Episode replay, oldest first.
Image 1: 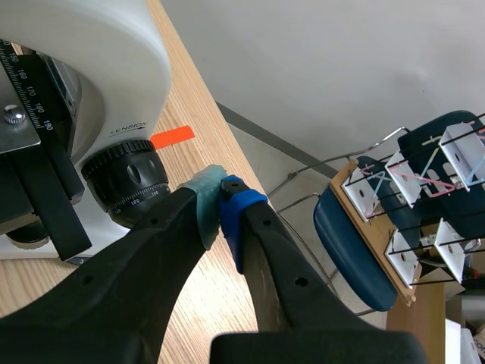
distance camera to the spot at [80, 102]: 160 mm
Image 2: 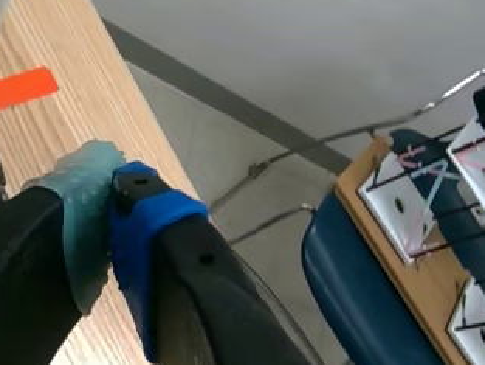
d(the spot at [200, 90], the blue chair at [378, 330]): 730 mm
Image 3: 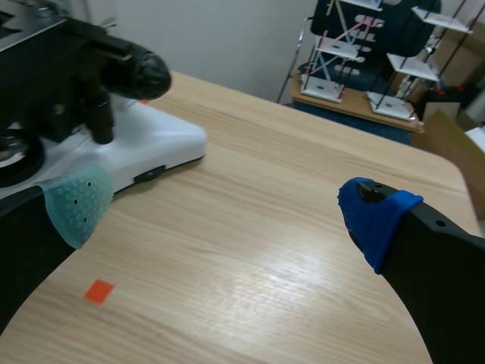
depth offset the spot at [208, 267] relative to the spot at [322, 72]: -902 mm
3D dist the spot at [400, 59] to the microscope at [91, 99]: 1174 mm
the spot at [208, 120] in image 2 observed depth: 1509 mm
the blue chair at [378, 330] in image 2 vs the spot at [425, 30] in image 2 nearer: the blue chair at [378, 330] in image 2
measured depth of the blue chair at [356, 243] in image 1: 1001 mm
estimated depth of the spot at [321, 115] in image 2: 1505 mm
